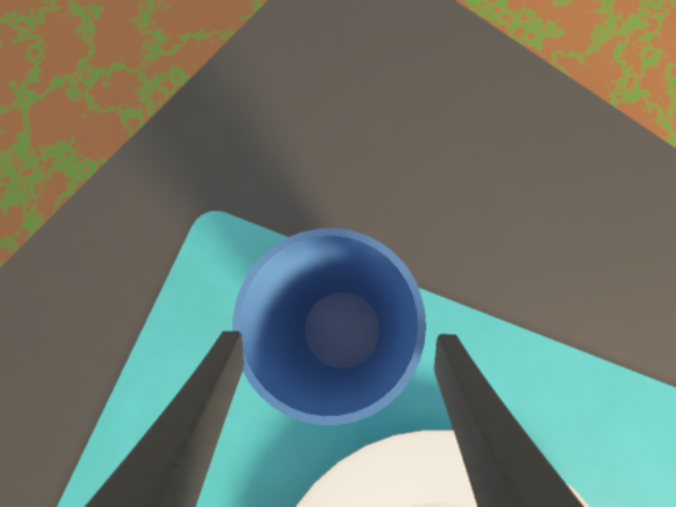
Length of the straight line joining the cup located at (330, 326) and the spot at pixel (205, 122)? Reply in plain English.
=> That's roughly 16.4 cm.
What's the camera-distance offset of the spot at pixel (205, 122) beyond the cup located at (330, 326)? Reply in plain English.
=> 3.9 cm behind.
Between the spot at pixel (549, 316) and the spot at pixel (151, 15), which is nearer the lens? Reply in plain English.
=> It's the spot at pixel (549, 316).
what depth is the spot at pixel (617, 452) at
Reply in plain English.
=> It's about 23.7 cm away.
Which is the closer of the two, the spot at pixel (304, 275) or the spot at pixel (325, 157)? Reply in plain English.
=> I'd say the spot at pixel (304, 275).
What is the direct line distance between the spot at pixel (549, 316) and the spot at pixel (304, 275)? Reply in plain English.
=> It comes to 15.3 cm.
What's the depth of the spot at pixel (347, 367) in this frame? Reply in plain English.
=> Close to 25.1 cm.
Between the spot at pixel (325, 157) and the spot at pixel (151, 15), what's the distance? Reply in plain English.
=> 103.4 cm or so.
